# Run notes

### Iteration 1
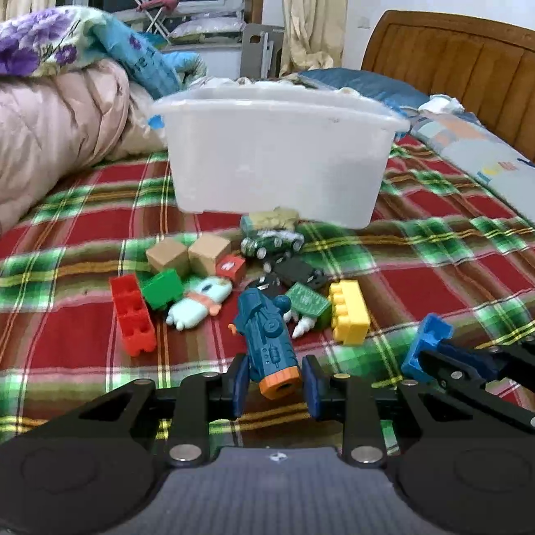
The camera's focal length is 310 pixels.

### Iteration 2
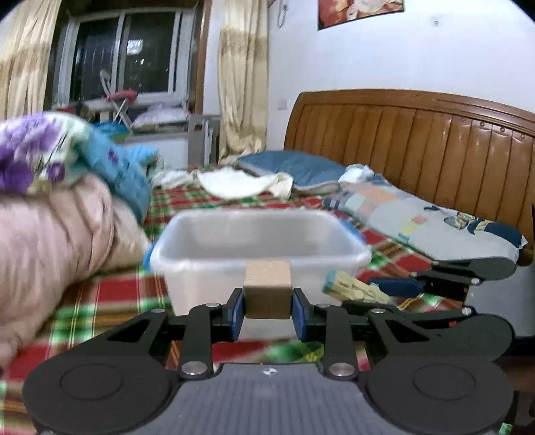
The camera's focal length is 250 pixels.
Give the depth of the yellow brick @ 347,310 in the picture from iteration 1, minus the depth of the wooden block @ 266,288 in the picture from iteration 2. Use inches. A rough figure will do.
3 inches

